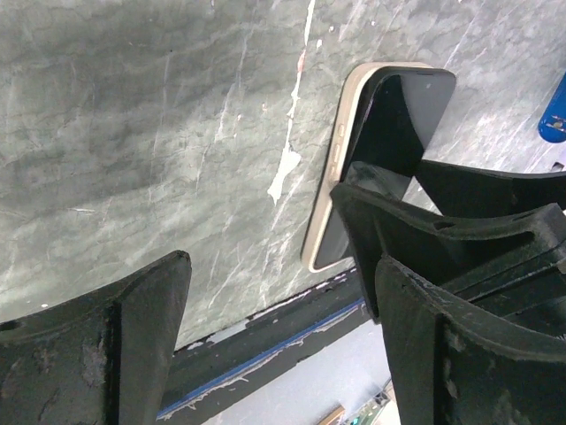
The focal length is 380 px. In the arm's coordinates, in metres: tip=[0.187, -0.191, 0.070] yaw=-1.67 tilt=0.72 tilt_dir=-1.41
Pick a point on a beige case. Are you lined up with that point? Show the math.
Beige case: at (356, 80)
Spot straight below the gripper: (201, 184)
Offset right in the image ≈ 0.092 m
Offset up in the image ≈ 0.031 m
Image right, in the arm's axes = (cos(yaw), sin(yaw)) = (cos(-1.67), sin(-1.67)) = (-0.099, -0.995)
Image up, in the arm's axes = (-sin(yaw), cos(yaw)) = (0.995, -0.099)
Move = offset right × image right + offset up × image up = 0.092 × (-0.099, -0.995) + 0.031 × (0.995, -0.099) = (0.022, -0.095) m
New position = tip + move = (0.187, -0.191) + (0.022, -0.095) = (0.209, -0.286) m
Distance to move = √(0.022² + (-0.095)²) = 0.098 m
Lined up (within 0.02 m)? 0.098 ≥ 0.02, so no
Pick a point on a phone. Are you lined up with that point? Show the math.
Phone: at (395, 96)
Spot straight below the gripper: (201, 184)
Offset right in the image ≈ 0.114 m
Offset up in the image ≈ 0.020 m
Image right, in the arm's axes = (cos(yaw), sin(yaw)) = (cos(-1.67), sin(-1.67)) = (-0.099, -0.995)
Image up, in the arm's axes = (-sin(yaw), cos(yaw)) = (0.995, -0.099)
Move = offset right × image right + offset up × image up = 0.114 × (-0.099, -0.995) + 0.020 × (0.995, -0.099) = (0.009, -0.115) m
New position = tip + move = (0.187, -0.191) + (0.009, -0.115) = (0.196, -0.306) m
Distance to move = √(0.009² + (-0.115)²) = 0.115 m
Lined up (within 0.02 m)? 0.115 ≥ 0.02, so no
